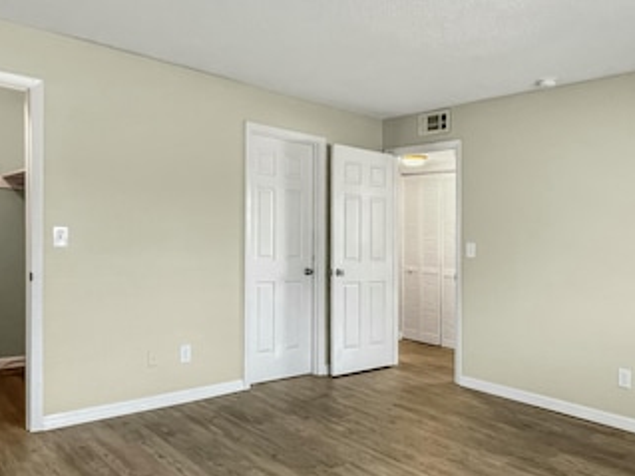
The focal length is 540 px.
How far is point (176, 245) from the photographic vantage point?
159 inches

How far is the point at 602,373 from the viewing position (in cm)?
378

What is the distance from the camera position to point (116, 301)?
146 inches

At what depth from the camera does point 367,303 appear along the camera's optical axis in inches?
205

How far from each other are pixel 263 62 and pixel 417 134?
1.90 meters

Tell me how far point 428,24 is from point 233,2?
107cm

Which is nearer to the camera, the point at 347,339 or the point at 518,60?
the point at 518,60

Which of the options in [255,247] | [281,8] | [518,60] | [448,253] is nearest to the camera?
[281,8]

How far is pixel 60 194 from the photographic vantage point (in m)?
3.50

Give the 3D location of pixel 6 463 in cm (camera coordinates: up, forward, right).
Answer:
(-123, 290, -168)

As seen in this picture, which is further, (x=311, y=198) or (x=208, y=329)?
(x=311, y=198)

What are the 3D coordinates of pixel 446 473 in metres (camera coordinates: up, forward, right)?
(-1.29, 2.84, 0.71)

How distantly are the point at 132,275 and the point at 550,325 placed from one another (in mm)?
3133

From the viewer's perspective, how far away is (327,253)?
499cm

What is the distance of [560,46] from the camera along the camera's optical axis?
3364 mm

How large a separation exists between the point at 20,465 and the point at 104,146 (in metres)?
2.01

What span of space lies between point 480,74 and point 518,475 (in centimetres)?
270

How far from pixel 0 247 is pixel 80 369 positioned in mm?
2460

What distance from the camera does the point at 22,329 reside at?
5.37m

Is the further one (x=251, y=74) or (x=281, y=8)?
(x=251, y=74)

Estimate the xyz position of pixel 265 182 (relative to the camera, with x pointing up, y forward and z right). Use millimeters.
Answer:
(449, 4703, -432)

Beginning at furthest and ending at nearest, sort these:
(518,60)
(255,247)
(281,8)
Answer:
(255,247) → (518,60) → (281,8)

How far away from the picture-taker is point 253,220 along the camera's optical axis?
459 centimetres
